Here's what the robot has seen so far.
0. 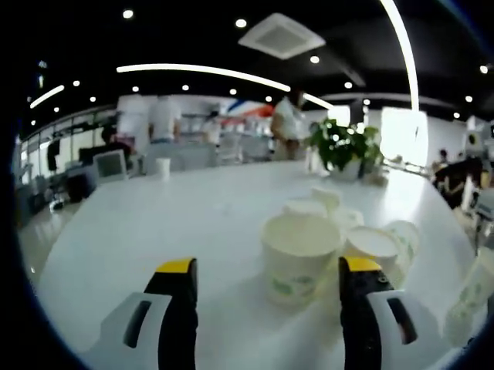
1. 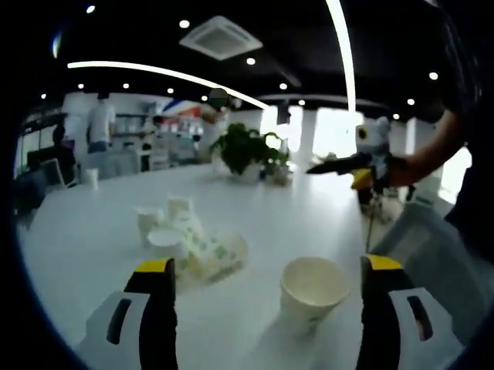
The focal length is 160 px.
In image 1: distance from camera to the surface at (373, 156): 0.9 feet
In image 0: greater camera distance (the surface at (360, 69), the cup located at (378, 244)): The surface at (360, 69)
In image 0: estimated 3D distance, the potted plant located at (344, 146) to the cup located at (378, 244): 2.1 feet
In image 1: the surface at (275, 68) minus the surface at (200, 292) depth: 9.4 feet
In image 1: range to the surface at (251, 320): 0.5 feet
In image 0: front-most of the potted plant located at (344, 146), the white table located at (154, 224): The white table
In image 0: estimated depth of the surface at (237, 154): 8.6 feet
